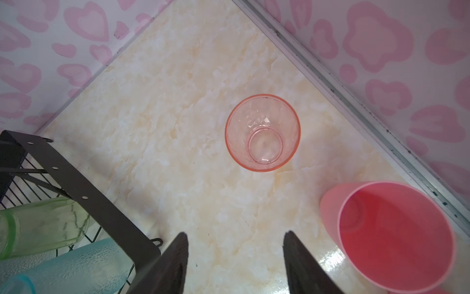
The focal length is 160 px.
(1) Would the hand remain short of the pink cup @ [389, 228] following a 2.6 centimetres forward move along its axis? Reply YES or NO.
Solution: YES
(2) How should I move, left or right, to get my gripper in line with the pink cup @ [389, 228]?
Solution: Right
(3) How much further along its pointing direction must the tool tip go to reach the level of the dish rack @ [62, 180]? (in centimeters)
Solution: 16.4 centimetres
(4) Looking at the image, is the dish rack @ [62, 180] situated on the gripper's left or right?
Solution: Left
